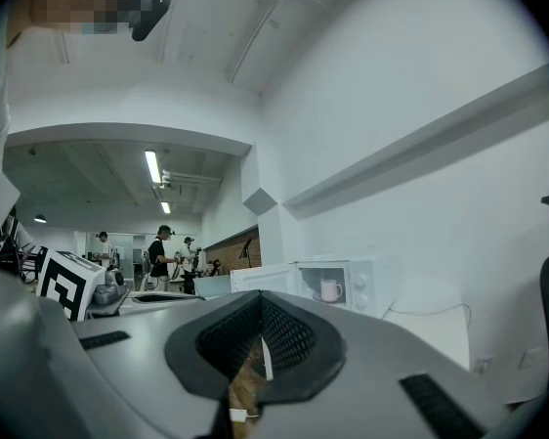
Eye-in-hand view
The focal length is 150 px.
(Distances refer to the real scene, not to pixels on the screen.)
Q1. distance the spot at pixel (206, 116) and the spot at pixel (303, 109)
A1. Approx. 35.8 inches

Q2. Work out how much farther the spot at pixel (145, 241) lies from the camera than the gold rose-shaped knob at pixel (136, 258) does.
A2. Gold rose-shaped knob not visible

